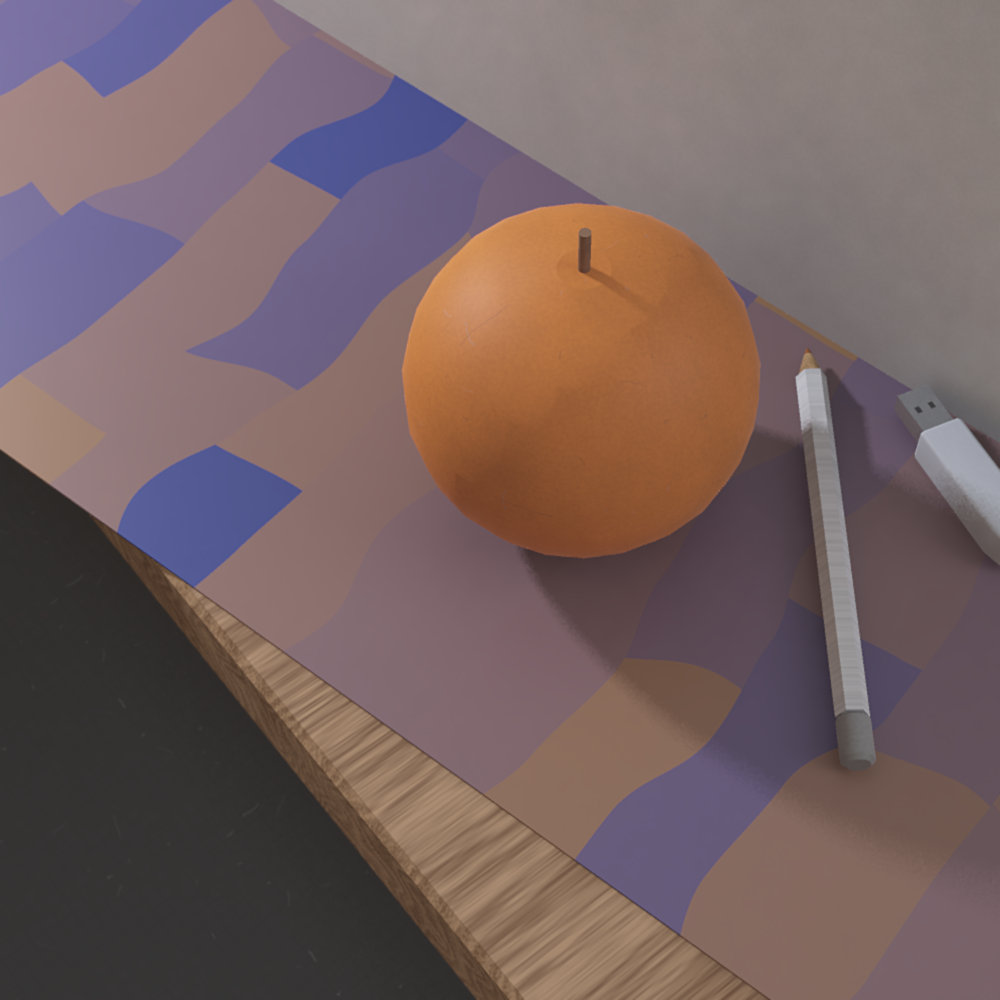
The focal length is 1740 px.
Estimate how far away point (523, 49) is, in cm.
43.2
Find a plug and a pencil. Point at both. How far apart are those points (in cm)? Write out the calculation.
Plug: at (955, 465), depth: about 38.7 cm
Pencil: at (834, 571), depth: about 37.5 cm
Gap across the image: about 3.7 cm
Depth gap = 38.7 - 37.5 = 1.2 cm
Distance = sqrt(gap across the image^2 + depth gap^2) = sqrt(3.7^2 + 1.2^2) = 3.9 cm
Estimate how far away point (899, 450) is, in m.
0.402
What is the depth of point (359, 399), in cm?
41.4
